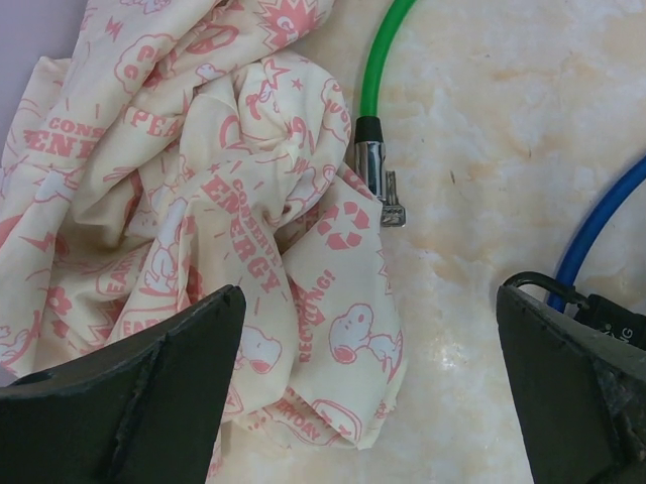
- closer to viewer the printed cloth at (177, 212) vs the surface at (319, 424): printed cloth at (177, 212)
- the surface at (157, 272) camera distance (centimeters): 22.8
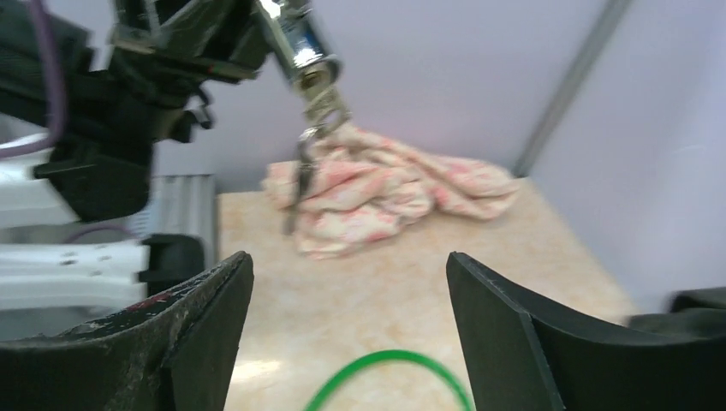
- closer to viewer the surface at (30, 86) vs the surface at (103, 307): surface at (30, 86)
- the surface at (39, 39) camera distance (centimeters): 21.1
